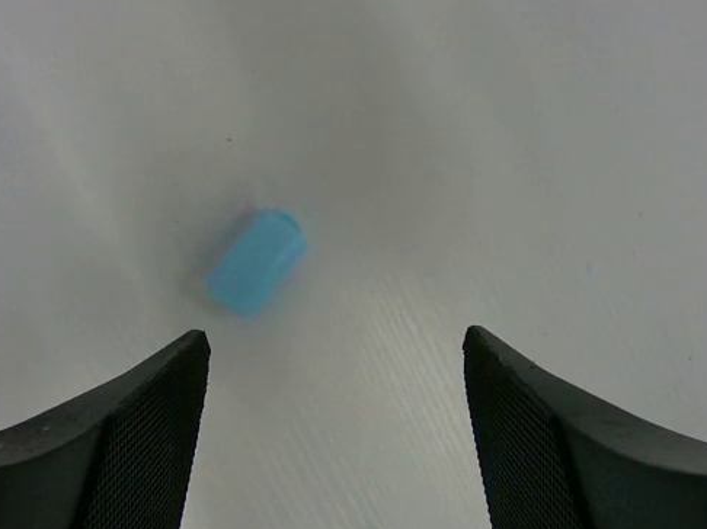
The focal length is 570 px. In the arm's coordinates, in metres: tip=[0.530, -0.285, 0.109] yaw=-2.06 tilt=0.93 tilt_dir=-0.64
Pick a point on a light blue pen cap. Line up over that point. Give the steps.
Light blue pen cap: pixel (261, 259)
Where the gripper would land: (292, 322)
Gap right in the picture ≈ -0.015 m
Gap up in the picture ≈ 0.025 m
Picture right, in the arm's axes = (cos(yaw), sin(yaw)) = (cos(-2.06), sin(-2.06)) = (-0.470, -0.883)
Picture up, in the arm's axes = (-sin(yaw), cos(yaw)) = (0.883, -0.470)
Move = gap right × picture right + gap up × picture up = -0.015 × (-0.470, -0.883) + 0.025 × (0.883, -0.470) = (0.029, 0.001) m
New position = tip + move = (0.530, -0.285) + (0.029, 0.001) = (0.559, -0.284) m
Distance to move = √(0.029² + 0.001²) = 0.029 m
Lined up to begin with (within 0.02 m)? 0.029 ≥ 0.02, so no
